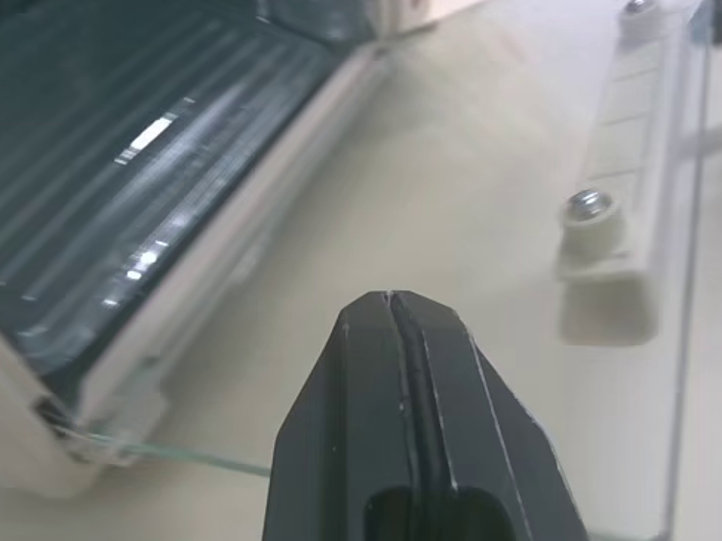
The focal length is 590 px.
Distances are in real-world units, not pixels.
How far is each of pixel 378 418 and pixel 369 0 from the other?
0.950 ft

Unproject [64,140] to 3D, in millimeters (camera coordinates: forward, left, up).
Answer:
(257, 132, 58)

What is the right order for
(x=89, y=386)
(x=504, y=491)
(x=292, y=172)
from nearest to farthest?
(x=504, y=491)
(x=89, y=386)
(x=292, y=172)

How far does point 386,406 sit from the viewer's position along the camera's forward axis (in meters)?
0.066

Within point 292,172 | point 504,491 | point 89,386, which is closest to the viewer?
point 504,491

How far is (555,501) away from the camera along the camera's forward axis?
0.060 meters

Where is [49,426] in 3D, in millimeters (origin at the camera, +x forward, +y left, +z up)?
(161, 88, -44)

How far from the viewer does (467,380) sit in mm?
70

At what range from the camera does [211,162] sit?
9.60 inches

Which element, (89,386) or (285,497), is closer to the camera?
(285,497)

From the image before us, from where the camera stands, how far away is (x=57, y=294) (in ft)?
0.643

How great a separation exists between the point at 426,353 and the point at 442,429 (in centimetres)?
1.2

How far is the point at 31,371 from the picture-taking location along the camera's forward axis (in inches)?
6.42

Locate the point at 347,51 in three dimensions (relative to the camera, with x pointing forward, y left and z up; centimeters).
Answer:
(30.9, 0.7, 11.6)

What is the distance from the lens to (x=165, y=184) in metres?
0.234

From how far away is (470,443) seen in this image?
62 mm

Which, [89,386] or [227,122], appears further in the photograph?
[227,122]

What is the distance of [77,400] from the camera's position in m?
0.165

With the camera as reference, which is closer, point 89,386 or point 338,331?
point 338,331

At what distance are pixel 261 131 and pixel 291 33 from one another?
3.51 inches

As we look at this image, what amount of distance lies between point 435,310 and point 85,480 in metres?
0.145
